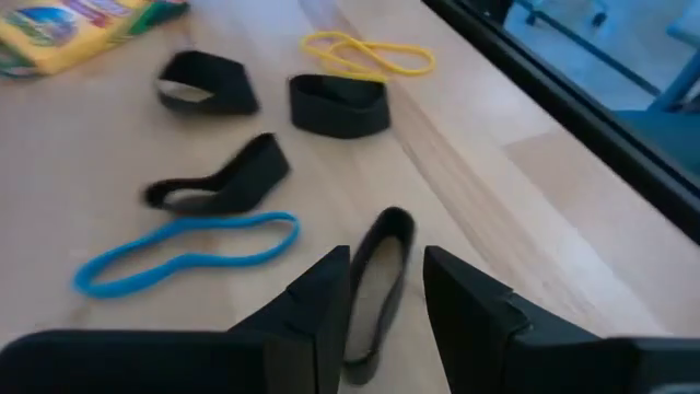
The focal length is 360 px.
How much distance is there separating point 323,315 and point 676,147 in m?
0.587

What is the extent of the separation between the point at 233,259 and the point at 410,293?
2.68 inches

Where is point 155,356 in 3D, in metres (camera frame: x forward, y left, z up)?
(0.035, 0.020, -0.016)

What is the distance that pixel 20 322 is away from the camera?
120mm

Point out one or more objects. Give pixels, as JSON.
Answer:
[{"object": "blue rubber band", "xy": [187, 254]}, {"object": "yellow rubber band", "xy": [366, 53]}]

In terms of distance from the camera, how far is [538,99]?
0.691ft

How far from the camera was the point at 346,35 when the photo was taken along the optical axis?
23.0cm

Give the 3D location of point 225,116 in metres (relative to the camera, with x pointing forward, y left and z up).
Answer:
(0.185, 0.067, 0.044)

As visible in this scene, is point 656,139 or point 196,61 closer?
point 196,61

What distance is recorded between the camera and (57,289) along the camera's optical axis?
0.416 feet

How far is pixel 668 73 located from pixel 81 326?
83.30 inches

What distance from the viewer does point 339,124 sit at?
0.566 ft

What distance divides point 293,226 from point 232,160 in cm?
3.6

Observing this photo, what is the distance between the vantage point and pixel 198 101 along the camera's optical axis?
18.8cm

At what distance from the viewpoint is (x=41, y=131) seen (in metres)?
0.172

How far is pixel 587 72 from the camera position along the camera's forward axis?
1577mm

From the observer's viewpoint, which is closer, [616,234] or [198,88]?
[616,234]

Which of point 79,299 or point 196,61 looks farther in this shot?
point 196,61
